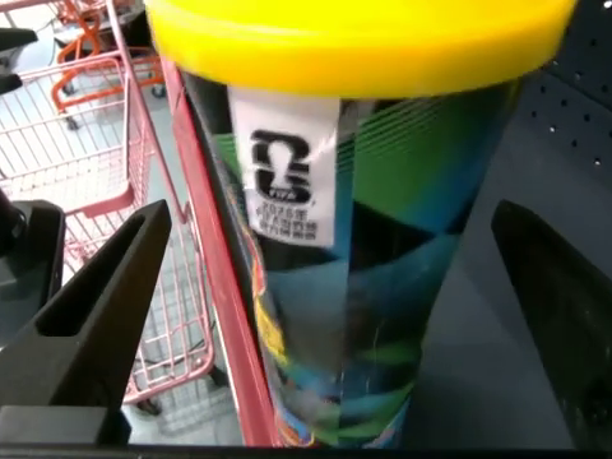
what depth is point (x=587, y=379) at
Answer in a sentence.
I'd estimate 8.2 centimetres.
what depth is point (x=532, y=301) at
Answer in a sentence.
I'd estimate 10.2 centimetres.
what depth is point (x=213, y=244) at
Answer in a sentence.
I'd estimate 31.7 centimetres.
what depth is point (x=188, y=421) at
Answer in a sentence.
I'd estimate 114.1 centimetres.
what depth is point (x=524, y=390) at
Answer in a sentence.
I'd estimate 22.8 centimetres.
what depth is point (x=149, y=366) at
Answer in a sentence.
I'd estimate 115.6 centimetres.
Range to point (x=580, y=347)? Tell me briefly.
Approximately 8.4 centimetres.
